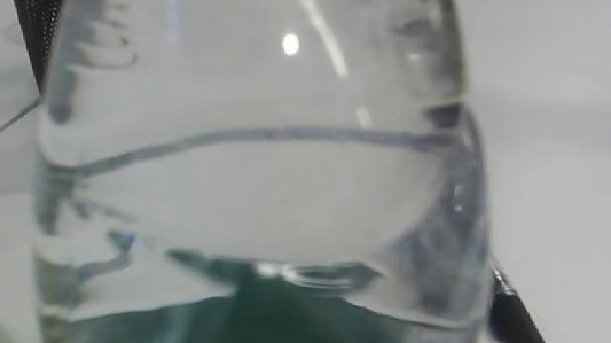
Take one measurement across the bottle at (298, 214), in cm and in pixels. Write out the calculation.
True span ≈ 19.8 cm
Endpoints: (34, 214), (484, 214)
Span in the image = 484 − 34 = 450 px
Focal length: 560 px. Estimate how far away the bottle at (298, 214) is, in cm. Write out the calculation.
Depth = focal length × true span / span in the image = 560 × 19.8 / 450 = 24.6 cm
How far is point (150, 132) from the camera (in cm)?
28.9
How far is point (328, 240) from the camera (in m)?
0.23
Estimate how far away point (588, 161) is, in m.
0.28
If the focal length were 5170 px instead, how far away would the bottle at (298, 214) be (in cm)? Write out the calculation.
Depth = focal length × true span / span in the image = 5170 × 19.8 / 450 = 227.5 cm
